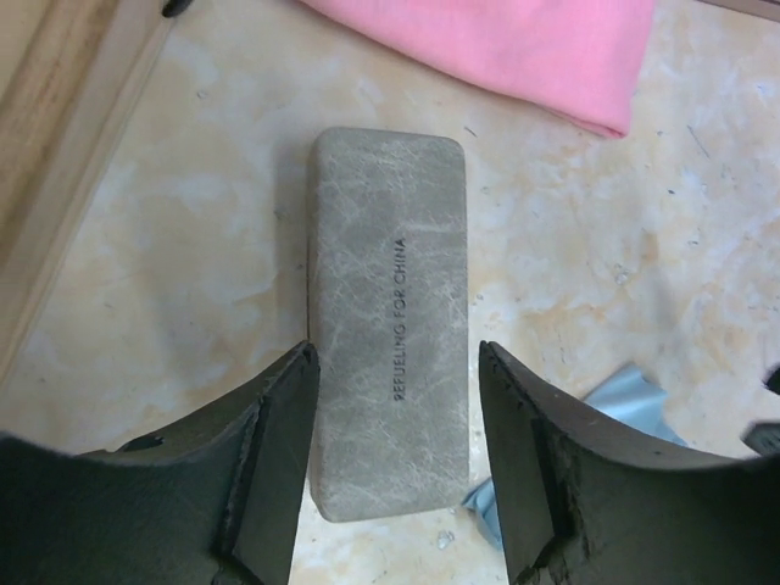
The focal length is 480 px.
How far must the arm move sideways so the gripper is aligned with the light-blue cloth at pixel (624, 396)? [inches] 4.9 inches to the right, more or less.
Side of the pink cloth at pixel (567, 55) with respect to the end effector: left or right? I'm going with right.
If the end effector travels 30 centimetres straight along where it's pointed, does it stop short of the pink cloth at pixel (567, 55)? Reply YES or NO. NO
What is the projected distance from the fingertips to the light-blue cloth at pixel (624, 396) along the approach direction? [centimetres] Estimated 4.5 centimetres.
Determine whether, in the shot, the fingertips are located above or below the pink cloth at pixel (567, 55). In the shot, the fingertips are below the pink cloth at pixel (567, 55).
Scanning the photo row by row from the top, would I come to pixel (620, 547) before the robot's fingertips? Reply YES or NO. NO.
